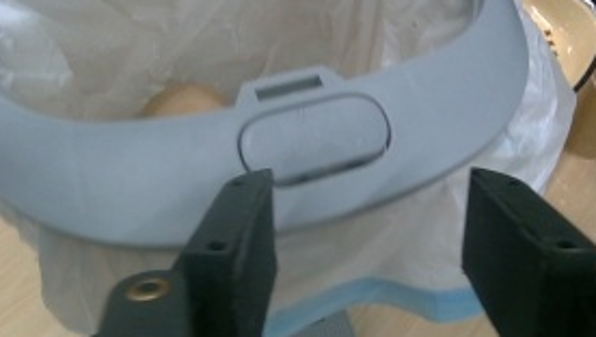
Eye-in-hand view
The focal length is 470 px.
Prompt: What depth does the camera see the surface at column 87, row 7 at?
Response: Around 22.8 centimeters.

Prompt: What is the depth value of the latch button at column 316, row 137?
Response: Roughly 12.8 centimeters.

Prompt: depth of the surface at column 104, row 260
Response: I'd estimate 11.3 centimeters.

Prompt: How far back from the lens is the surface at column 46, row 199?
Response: Close to 12.2 centimeters.

